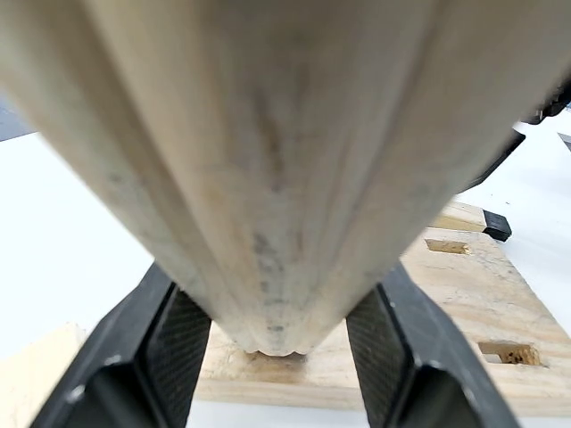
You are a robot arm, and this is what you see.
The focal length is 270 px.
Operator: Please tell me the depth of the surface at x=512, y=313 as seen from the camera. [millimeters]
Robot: Approximately 137 mm.
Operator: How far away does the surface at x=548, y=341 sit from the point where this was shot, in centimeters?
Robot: About 13.0 cm from the camera.
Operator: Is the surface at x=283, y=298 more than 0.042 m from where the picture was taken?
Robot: Yes
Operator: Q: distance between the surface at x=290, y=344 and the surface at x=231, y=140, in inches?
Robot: Estimated: 2.9 in.
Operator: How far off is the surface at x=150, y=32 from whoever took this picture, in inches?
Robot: 1.0 in or so.
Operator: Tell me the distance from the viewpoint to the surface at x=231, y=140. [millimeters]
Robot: Depth: 33 mm.
